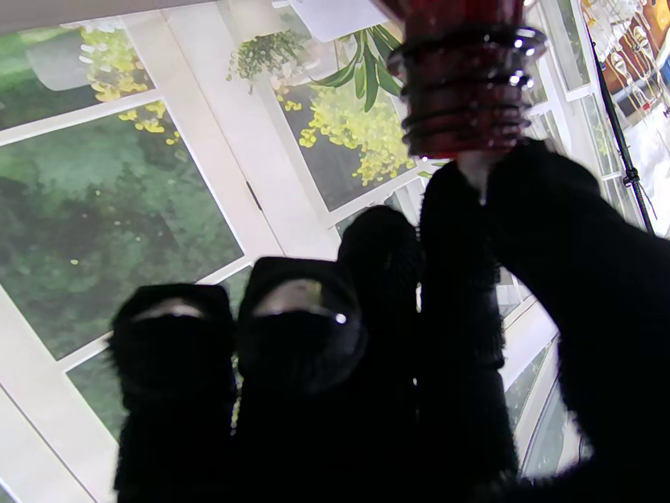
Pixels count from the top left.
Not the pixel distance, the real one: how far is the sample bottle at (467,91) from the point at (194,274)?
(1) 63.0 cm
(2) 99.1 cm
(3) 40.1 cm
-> (3)
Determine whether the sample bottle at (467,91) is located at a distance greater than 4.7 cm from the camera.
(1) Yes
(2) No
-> (1)
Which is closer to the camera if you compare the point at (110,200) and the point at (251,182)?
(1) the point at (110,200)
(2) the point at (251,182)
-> (1)
